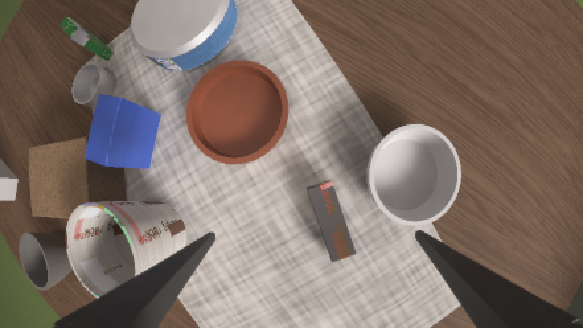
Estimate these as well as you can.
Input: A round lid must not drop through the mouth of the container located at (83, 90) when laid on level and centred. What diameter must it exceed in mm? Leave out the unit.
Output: 34
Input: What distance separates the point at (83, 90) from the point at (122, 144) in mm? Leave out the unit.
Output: 104
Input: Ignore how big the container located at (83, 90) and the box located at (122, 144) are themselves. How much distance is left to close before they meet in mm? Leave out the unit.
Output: 37
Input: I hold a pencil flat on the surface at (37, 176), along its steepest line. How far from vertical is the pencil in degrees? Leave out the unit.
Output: 90
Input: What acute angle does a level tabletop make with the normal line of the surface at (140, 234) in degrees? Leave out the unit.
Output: 2
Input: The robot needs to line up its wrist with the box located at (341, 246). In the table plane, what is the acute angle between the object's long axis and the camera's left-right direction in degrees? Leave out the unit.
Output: 72
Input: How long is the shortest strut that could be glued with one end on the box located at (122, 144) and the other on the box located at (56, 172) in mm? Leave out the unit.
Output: 6
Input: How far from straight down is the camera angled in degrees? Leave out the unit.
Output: 4
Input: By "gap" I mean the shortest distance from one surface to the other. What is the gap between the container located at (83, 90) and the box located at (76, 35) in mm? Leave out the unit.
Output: 9
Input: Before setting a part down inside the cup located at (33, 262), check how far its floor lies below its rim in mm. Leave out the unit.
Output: 43
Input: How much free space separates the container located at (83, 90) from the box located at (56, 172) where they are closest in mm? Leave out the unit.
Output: 34
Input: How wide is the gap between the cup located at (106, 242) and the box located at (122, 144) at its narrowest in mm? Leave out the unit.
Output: 22
